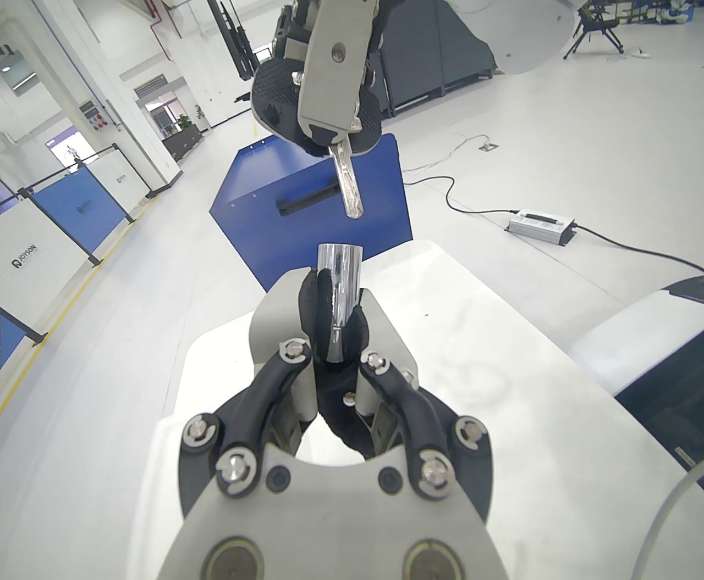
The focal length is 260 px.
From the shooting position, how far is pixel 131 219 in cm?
450.6

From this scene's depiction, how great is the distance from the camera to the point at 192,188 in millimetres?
4691

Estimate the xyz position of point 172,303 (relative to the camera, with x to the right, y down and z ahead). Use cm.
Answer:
(-128.1, 6.6, 202.3)

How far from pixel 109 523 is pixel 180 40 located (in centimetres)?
768.8

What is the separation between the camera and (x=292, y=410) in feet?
0.272

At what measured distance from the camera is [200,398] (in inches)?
18.73

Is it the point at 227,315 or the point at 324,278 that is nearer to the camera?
the point at 324,278

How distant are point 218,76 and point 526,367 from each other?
25.331 ft

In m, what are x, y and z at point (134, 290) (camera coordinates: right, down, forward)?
(-1.926, -0.041, 2.441)

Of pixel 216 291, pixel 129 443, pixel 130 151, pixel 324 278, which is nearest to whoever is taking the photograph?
pixel 324 278

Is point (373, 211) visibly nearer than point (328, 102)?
No

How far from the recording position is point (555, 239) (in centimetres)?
121.8

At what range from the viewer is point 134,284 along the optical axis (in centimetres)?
255.2

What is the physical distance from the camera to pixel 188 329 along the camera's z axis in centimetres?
171.4

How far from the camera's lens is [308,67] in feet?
0.373

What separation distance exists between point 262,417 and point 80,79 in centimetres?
657.7

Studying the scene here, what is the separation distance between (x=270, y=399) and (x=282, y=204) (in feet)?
1.711

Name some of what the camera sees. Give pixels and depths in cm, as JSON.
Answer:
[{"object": "blue cabinet", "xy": [287, 188], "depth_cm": 53.7}]
